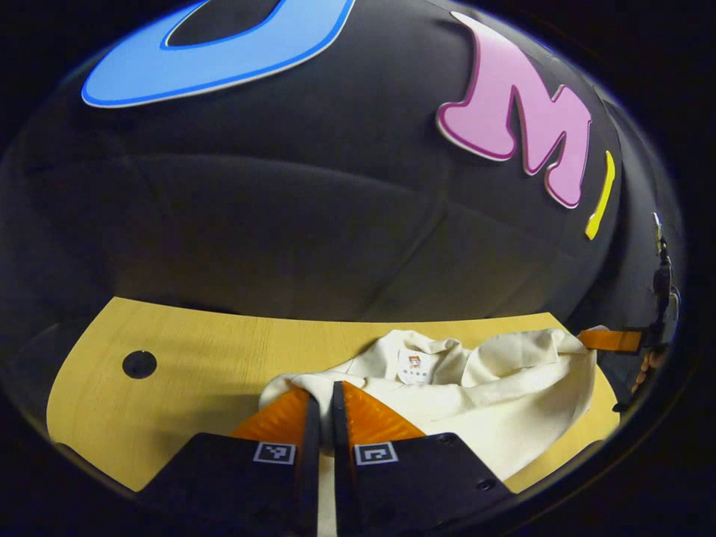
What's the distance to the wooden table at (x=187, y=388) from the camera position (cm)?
19.8 cm
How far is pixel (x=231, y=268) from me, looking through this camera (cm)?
25.4 cm
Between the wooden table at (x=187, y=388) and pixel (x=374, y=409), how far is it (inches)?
9.8 in
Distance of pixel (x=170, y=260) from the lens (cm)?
22.4 cm
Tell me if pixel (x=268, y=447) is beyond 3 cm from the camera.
yep
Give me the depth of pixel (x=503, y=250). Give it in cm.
32.4 cm
